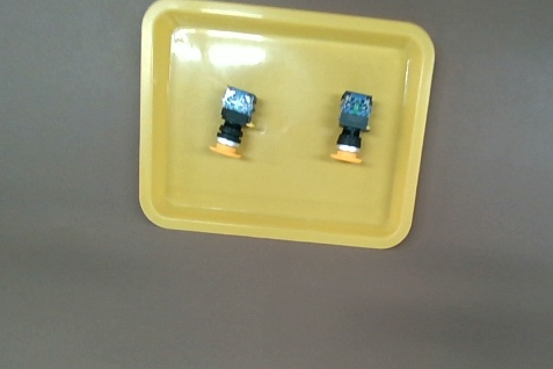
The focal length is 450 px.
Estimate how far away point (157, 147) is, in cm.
54.5
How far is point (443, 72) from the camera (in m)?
0.543
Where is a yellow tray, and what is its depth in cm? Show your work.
Position in the image: (298, 59)
Endpoints: (141, 109), (422, 138)
Span in the image = √((422 - 141)² + (138 - 109)²) = 282 px
Physical span ≈ 33.4 cm
Distance from the camera = focal length × physical span / span in the image = 450 × 33.4 / 282 = 53.3 cm
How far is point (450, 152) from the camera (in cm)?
56.2
